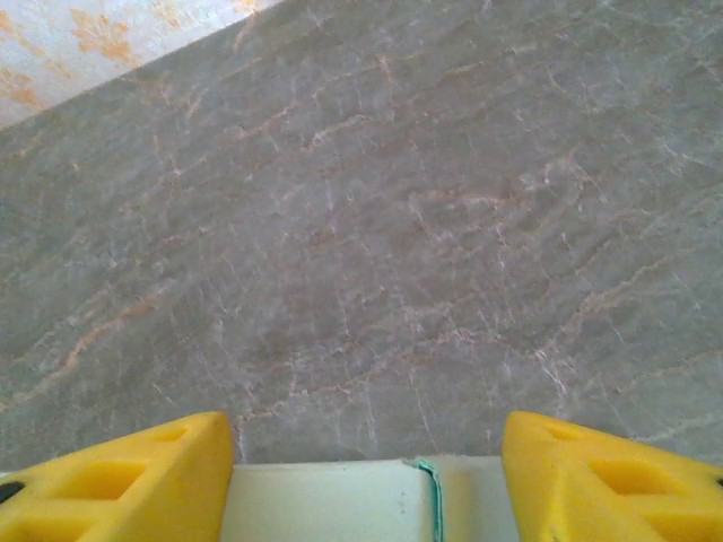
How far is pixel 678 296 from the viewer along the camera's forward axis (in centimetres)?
16.0

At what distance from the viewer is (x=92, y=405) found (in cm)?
26.9

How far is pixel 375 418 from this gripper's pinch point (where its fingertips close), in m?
0.103

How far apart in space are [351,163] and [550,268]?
125 millimetres

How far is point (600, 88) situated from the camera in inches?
8.06

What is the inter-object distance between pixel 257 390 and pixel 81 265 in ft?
0.670

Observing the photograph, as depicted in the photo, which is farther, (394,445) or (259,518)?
(394,445)

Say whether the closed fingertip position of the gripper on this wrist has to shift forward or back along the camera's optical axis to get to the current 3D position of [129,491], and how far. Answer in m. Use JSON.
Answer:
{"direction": "back", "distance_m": 0.030}

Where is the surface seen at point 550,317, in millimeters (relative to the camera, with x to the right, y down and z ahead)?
(74, 20, 176)

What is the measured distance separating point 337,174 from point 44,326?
25.1 cm

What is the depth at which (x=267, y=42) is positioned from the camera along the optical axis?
13.34 inches

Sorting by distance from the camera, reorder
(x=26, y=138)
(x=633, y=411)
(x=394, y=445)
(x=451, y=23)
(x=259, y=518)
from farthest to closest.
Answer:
1. (x=26, y=138)
2. (x=451, y=23)
3. (x=394, y=445)
4. (x=633, y=411)
5. (x=259, y=518)

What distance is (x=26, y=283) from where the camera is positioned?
35.7cm

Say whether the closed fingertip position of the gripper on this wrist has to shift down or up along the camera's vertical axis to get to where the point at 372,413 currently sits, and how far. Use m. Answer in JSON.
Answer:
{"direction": "down", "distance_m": 0.029}

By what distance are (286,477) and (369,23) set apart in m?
0.290

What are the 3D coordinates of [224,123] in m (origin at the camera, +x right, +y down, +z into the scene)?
(-0.104, -0.105, 0.322)

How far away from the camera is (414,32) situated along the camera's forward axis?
0.273 meters

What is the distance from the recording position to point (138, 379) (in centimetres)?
26.1

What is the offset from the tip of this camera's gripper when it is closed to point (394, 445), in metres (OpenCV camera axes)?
(0.012, 0.039, 0.090)

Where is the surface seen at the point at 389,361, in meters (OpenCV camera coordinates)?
(0.010, 0.042, 0.199)

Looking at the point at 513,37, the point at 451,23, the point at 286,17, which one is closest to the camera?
the point at 513,37

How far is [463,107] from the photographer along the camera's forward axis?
0.234 metres

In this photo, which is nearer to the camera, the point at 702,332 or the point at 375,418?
the point at 702,332

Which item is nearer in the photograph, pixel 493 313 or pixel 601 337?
pixel 601 337

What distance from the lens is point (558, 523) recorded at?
0.070 meters

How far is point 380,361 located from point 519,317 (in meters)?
0.064

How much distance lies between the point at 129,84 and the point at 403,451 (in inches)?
16.37
